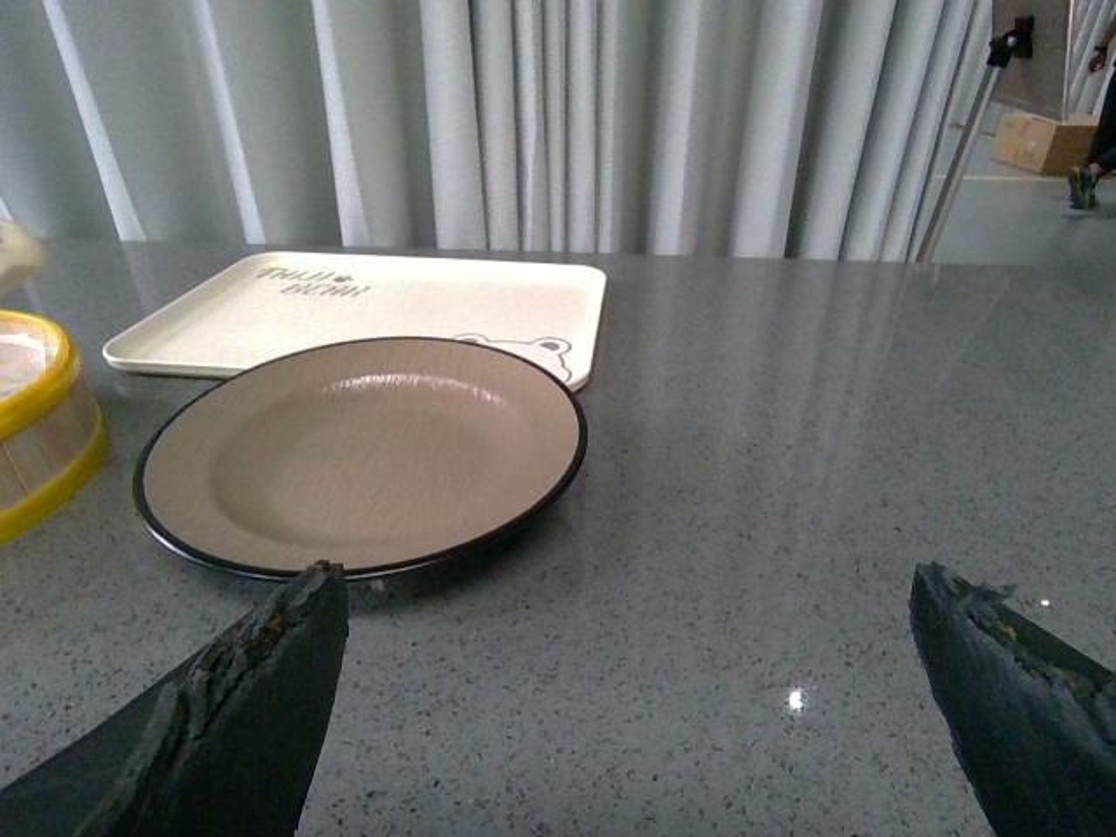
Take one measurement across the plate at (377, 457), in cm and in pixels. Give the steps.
Physical size ≈ 21.6 cm
Opposite edges: (134, 496), (585, 421)
Apparent size = √((585 - 134)² + (496 - 421)²) = 457 px
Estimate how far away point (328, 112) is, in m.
0.71
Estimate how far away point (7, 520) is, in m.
0.36
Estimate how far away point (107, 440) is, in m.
0.44
